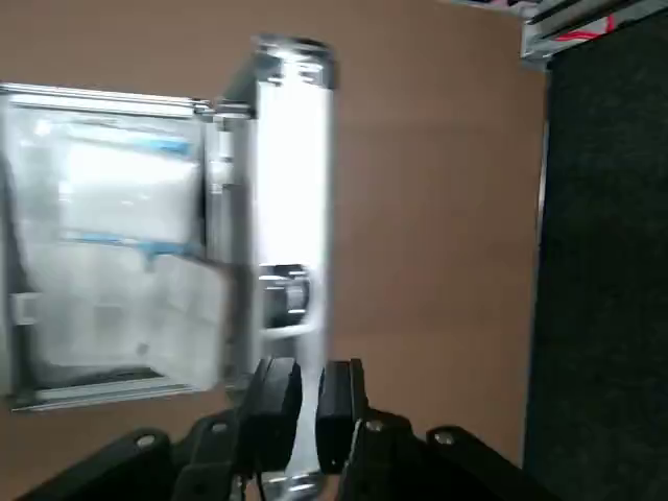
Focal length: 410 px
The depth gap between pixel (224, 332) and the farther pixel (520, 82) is 23.0 cm.
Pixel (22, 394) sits 31.6 cm from the camera.
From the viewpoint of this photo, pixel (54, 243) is 33.0 cm away.
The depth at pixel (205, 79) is 43.4 cm.
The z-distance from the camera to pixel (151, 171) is 33.8 cm.
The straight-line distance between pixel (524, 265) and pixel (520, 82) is 26.3 cm.
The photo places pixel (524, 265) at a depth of 60.9 cm.
